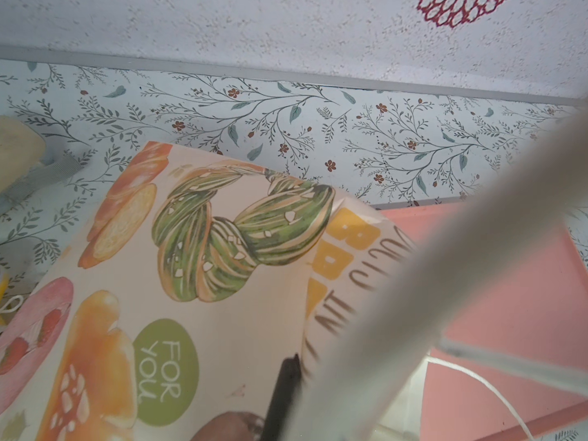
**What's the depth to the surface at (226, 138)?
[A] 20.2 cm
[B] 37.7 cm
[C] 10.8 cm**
[B]

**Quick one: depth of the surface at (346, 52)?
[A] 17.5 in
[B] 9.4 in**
[A]

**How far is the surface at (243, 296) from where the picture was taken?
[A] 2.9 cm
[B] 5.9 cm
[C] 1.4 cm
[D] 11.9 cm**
[D]

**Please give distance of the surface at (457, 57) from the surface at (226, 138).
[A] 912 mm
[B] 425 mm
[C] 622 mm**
[B]

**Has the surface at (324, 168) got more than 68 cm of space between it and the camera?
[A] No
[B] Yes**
[A]

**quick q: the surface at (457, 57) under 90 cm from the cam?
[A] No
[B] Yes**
[B]

